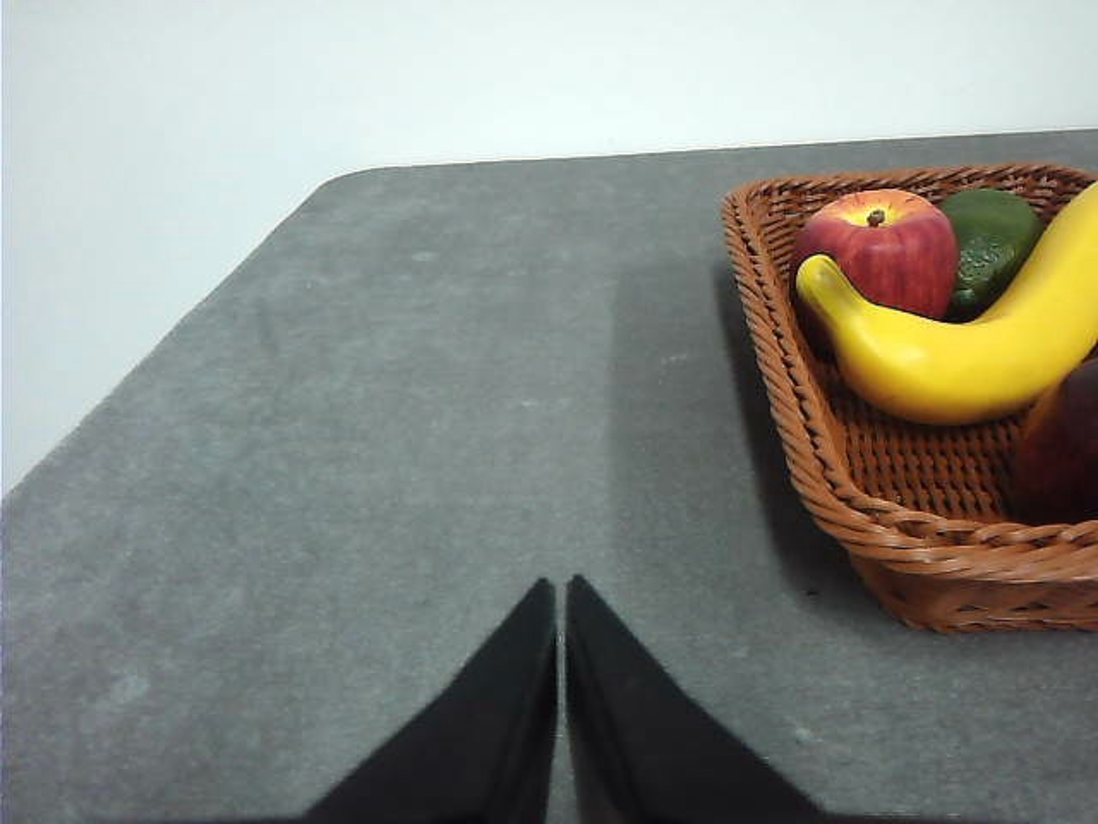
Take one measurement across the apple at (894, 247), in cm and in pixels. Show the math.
Physical size ≈ 6.4 cm
Opposite edges: (806, 224), (957, 264)
Apparent size = √((957 - 806)² + (264 - 224)²) = 156 px
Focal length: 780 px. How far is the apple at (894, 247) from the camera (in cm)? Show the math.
Distance = focal length · physical size / apparent size = 780 · 6.4 / 156 = 32.0 cm
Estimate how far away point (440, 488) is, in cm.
32.8
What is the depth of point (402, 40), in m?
0.66
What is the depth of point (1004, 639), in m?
0.25
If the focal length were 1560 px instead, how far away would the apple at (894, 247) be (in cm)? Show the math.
Distance = focal length · physical size / apparent size = 1560 · 6.4 / 156 = 64.0 cm
